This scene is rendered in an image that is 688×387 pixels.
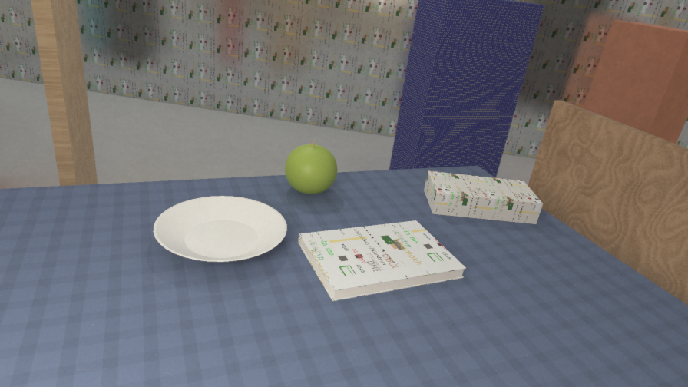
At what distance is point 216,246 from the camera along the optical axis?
59.7 centimetres

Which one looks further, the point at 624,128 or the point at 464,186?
the point at 624,128

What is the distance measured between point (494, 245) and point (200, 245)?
413mm

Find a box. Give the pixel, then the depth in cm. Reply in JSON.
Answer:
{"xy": [481, 197], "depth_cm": 74.6}

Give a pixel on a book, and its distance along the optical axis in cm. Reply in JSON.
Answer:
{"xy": [378, 259], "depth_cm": 59.5}

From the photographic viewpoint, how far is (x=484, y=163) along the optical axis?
8.302 feet

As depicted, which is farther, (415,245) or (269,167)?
(269,167)

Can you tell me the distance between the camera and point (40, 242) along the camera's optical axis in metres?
0.569

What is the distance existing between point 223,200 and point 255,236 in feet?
0.277

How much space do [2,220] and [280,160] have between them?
2.119 metres

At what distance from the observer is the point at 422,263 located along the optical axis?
0.597m

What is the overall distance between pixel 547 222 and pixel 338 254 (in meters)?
0.391

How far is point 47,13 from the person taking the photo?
4.074 feet

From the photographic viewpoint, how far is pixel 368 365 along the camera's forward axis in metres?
0.454

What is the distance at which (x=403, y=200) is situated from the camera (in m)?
0.793

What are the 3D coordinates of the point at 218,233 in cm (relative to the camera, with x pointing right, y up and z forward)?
(-16.6, -5.2, 62.7)

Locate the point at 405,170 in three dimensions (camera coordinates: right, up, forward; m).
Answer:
(0.119, 0.044, 0.911)

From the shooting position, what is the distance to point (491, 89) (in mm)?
2330

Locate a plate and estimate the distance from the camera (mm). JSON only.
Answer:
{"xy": [219, 229], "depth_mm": 636}

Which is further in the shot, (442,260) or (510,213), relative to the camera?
(510,213)
